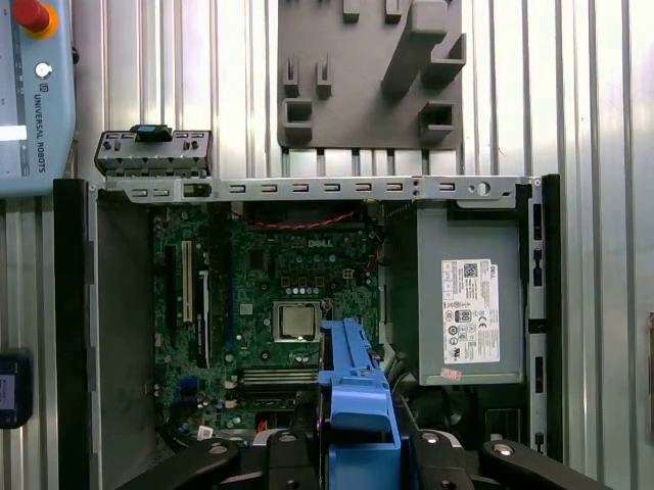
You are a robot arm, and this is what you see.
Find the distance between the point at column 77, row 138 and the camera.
42.4 centimetres.

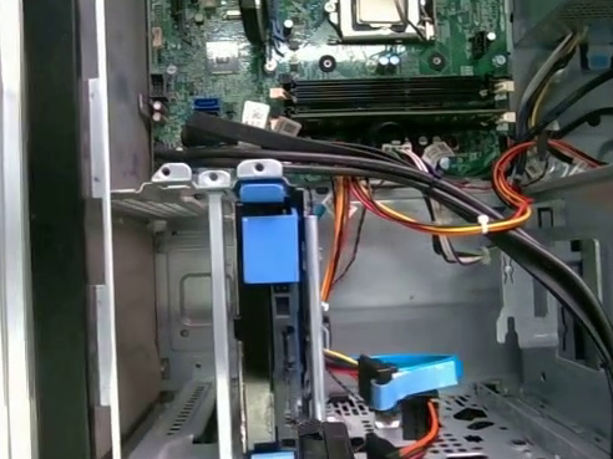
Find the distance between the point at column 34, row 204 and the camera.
17.2 centimetres.

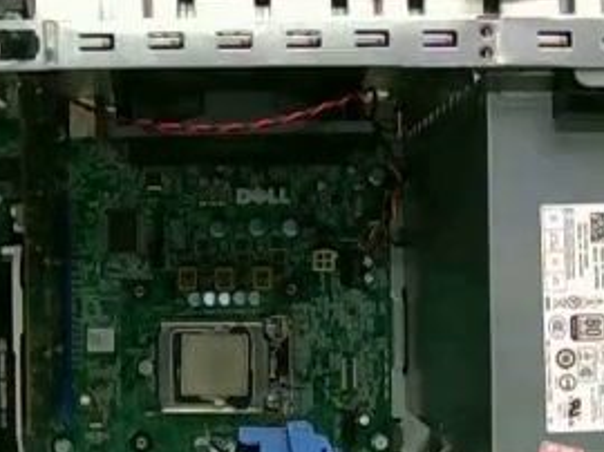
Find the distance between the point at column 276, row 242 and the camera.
43.8 centimetres.

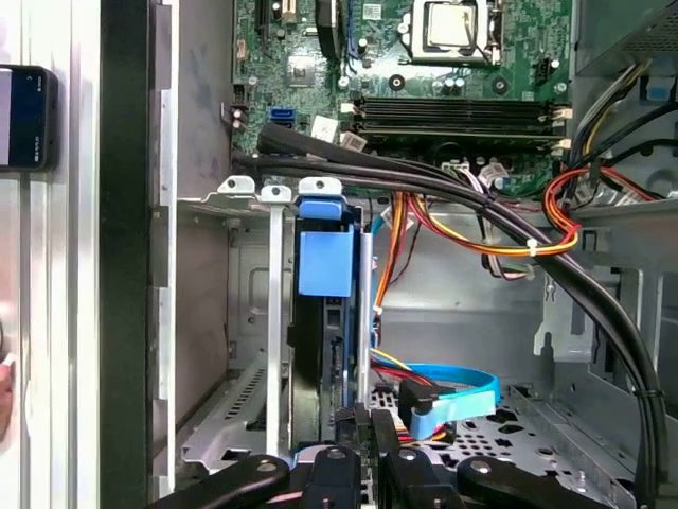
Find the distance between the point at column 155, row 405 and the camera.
16.5 centimetres.

